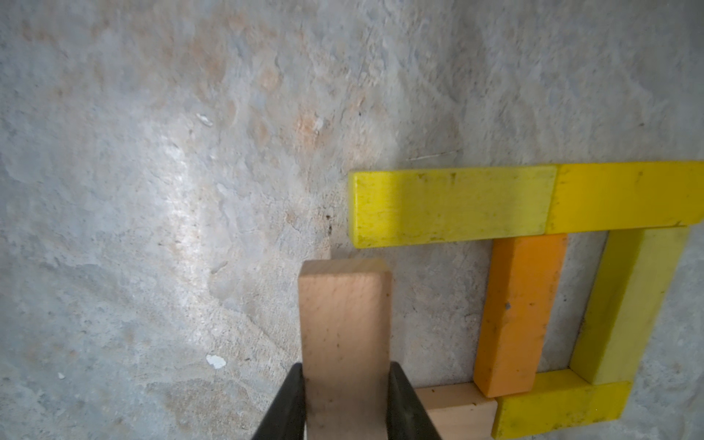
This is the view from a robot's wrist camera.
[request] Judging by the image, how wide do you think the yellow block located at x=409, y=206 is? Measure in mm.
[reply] 30
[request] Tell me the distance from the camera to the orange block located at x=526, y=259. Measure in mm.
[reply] 118
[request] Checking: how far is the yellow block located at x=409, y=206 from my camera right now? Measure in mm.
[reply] 104
